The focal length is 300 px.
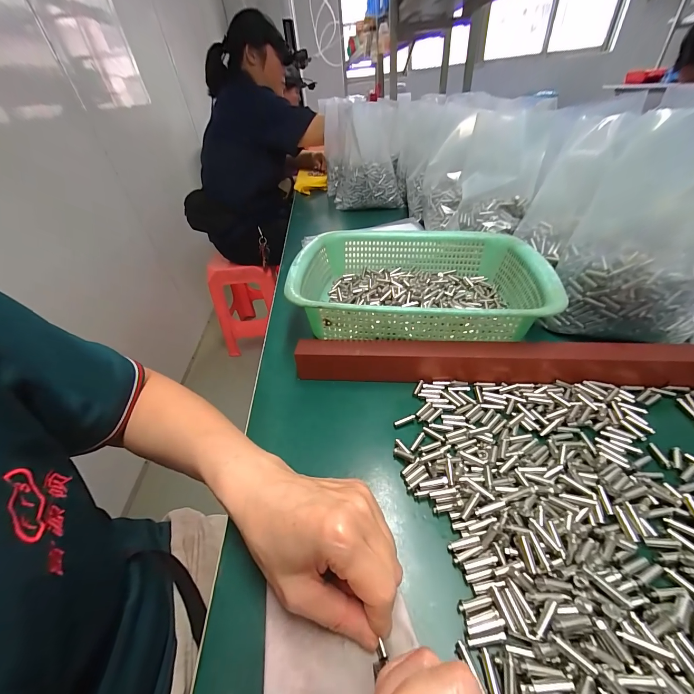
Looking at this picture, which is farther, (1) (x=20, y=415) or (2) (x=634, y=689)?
(1) (x=20, y=415)

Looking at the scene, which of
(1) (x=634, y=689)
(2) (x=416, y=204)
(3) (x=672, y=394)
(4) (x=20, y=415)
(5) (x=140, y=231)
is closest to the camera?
(1) (x=634, y=689)

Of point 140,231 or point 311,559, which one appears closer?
point 311,559

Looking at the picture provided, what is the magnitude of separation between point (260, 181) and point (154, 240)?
1.826 ft

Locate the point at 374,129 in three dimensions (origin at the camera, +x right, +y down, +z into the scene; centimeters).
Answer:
(7.6, -59.9, 84.1)

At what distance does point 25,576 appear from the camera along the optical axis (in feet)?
0.521

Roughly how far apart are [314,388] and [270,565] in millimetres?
180

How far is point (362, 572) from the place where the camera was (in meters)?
0.152

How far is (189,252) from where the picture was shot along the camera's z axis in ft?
4.434

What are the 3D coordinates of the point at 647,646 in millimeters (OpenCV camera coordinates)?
(151, 151, 153)

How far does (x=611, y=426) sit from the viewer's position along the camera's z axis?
0.264 meters

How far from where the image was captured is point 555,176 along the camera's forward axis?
410mm

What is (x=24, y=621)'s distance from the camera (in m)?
0.155

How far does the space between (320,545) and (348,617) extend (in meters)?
0.050

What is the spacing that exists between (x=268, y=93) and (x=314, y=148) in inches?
8.74

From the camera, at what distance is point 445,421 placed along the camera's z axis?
0.922ft

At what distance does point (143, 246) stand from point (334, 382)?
4.750 feet

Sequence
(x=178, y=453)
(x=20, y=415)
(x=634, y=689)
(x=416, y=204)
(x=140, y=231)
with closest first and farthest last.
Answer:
(x=634, y=689)
(x=20, y=415)
(x=178, y=453)
(x=416, y=204)
(x=140, y=231)

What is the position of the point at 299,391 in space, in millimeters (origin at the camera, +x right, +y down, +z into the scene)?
(-52, 48, 330)

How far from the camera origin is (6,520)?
16.0 centimetres

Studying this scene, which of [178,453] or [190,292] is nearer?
[178,453]

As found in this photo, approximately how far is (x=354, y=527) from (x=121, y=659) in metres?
0.253

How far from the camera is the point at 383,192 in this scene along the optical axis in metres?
0.776
